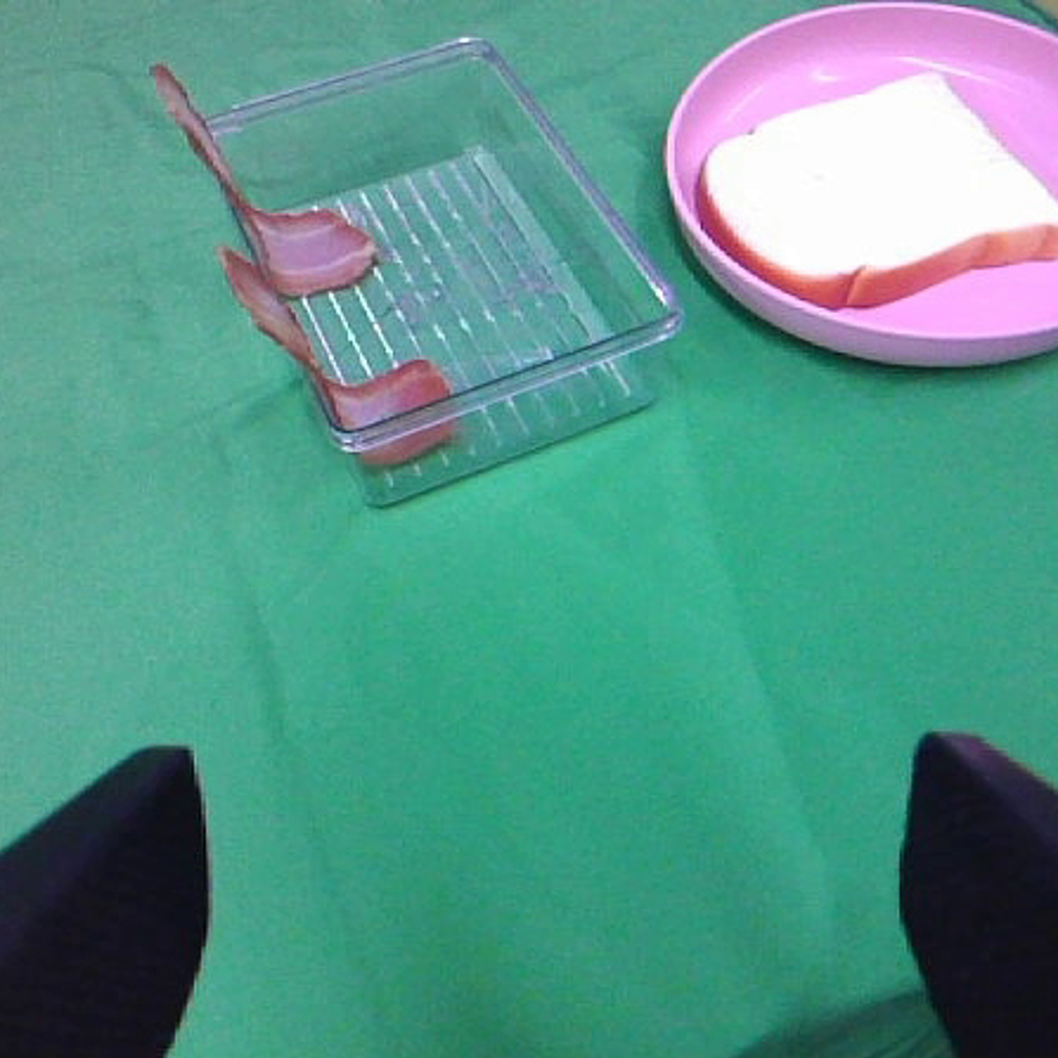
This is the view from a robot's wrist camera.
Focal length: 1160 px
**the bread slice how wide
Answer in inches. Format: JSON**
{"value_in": 5.1}

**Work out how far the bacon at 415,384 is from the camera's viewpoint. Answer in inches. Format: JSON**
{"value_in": 17.8}

